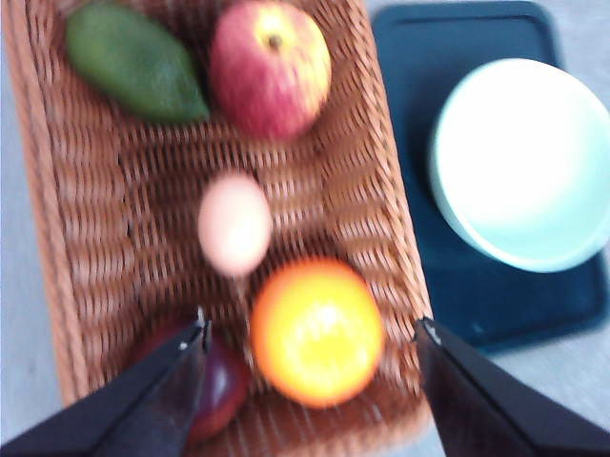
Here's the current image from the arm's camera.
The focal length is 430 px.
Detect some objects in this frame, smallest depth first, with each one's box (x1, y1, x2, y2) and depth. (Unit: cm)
- red apple: [132, 323, 251, 444]; 22.4 cm
- red apple: [210, 1, 331, 139]; 22.8 cm
- green cucumber: [66, 1, 209, 123]; 22.9 cm
- orange fruit: [250, 259, 384, 407]; 23.1 cm
- brown egg: [198, 172, 273, 276]; 24.9 cm
- brown wicker basket: [3, 0, 430, 456]; 26.6 cm
- dark blue tray: [374, 2, 610, 350]; 33.7 cm
- light green bowl: [429, 59, 610, 272]; 34.0 cm

